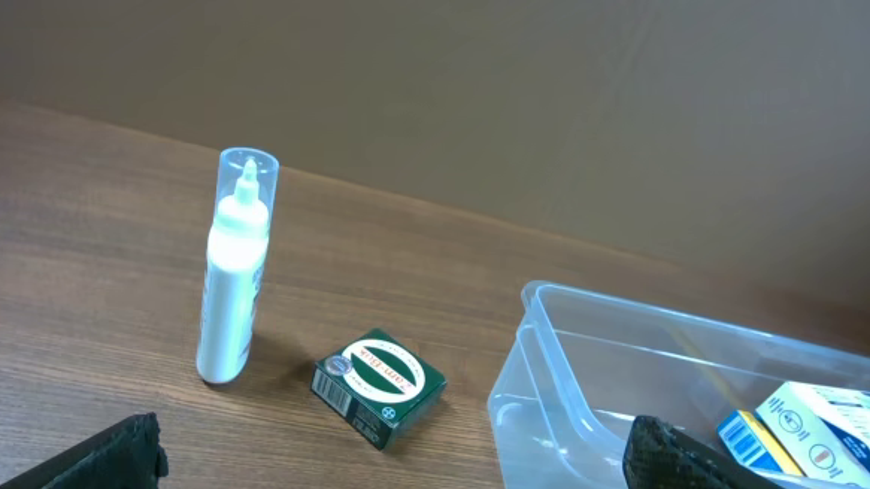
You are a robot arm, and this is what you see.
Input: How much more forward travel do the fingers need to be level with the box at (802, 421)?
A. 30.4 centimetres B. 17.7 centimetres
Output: B. 17.7 centimetres
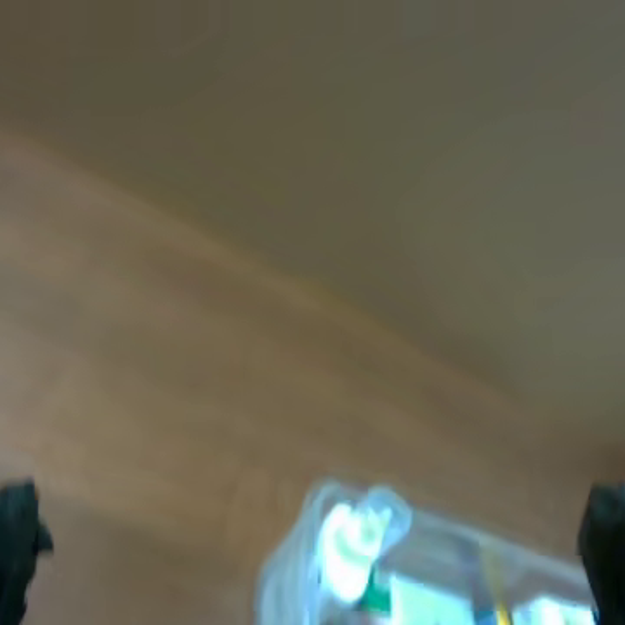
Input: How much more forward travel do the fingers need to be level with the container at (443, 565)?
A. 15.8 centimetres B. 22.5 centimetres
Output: B. 22.5 centimetres
